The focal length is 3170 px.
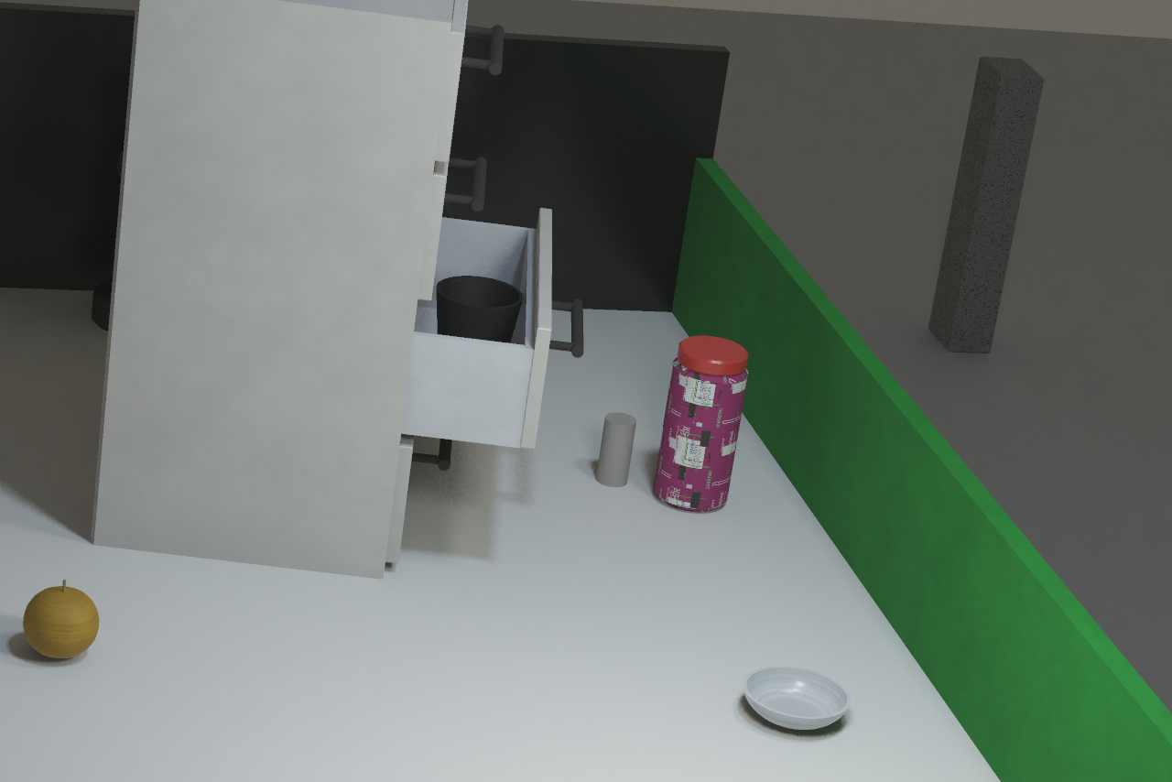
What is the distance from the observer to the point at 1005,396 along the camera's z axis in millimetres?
5472

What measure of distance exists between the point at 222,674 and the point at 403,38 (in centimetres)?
53.3

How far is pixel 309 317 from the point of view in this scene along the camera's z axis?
2.658 meters

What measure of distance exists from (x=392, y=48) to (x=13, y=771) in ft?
2.146

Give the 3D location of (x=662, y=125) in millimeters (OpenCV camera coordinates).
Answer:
(81, -281, 3361)

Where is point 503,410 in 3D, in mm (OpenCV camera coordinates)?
(-71, 17, 2708)

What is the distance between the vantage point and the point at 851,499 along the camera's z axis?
9.534 ft

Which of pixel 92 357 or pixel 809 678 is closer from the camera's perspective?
pixel 809 678

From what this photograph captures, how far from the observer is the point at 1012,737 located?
2544 millimetres

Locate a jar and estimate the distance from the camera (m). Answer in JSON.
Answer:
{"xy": [701, 423], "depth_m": 2.931}

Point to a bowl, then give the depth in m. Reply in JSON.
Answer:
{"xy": [796, 697], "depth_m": 2.641}

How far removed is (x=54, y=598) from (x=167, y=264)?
0.999 feet

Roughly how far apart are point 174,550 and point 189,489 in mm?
60

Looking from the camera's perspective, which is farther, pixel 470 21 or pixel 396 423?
pixel 470 21

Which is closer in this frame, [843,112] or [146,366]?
[146,366]

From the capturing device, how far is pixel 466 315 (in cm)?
278.0

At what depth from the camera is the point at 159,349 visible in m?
2.668

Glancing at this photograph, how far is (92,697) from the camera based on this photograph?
8.167 ft

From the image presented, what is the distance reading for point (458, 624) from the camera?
269.0 centimetres
